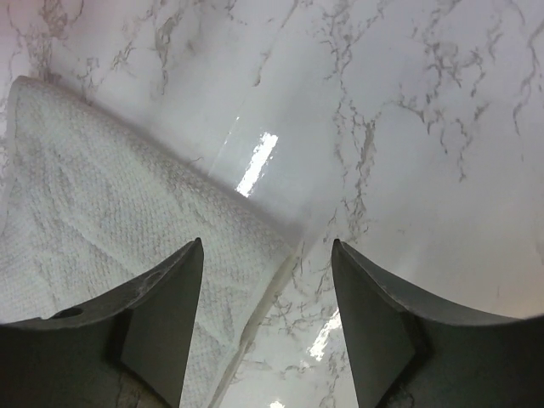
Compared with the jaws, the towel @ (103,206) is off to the left.
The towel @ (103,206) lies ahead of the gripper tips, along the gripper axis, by 0.08 metres.
